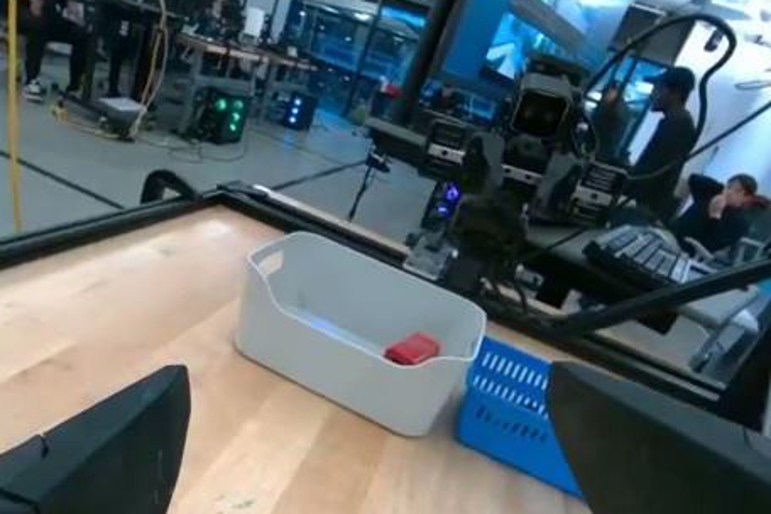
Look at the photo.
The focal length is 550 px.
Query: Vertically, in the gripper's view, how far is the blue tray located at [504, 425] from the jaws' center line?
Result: down by 18.6 cm
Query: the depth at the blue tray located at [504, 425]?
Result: 41.5 cm
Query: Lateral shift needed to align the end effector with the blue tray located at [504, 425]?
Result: right by 13.3 cm
